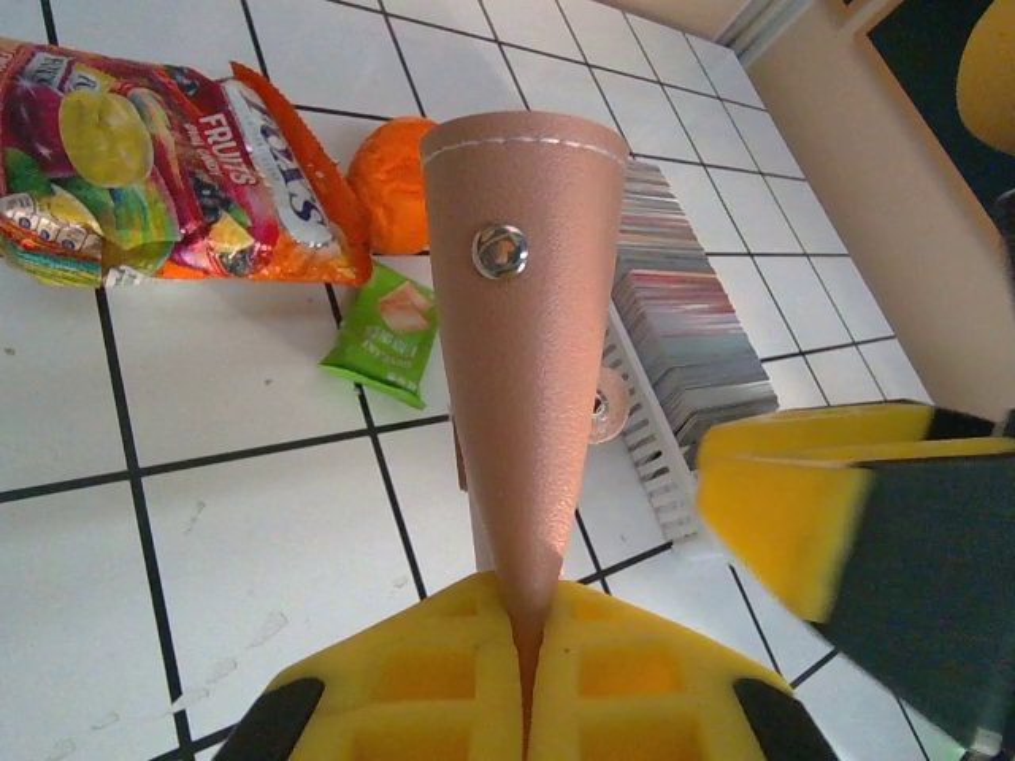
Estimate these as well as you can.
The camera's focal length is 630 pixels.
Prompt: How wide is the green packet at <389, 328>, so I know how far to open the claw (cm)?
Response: Maybe 4.3 centimeters.

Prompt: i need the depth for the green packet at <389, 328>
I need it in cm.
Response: 30.7 centimeters.

